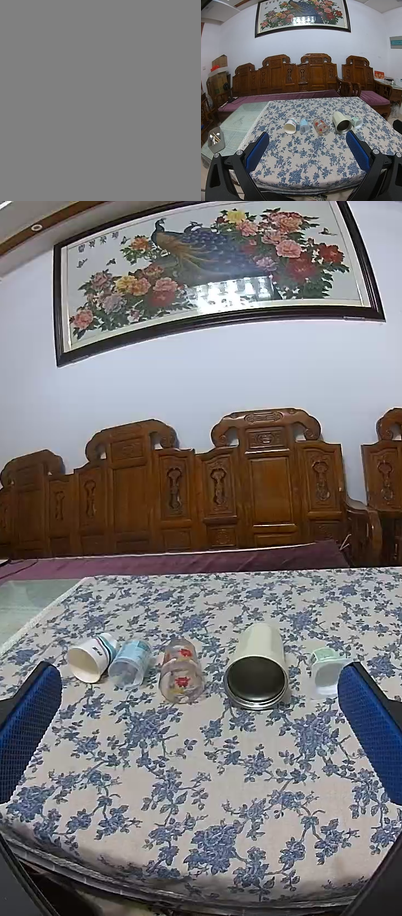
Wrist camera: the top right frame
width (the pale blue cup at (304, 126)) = 5.3 cm
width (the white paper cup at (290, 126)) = 7.0 cm
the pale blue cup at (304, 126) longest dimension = 8.5 cm
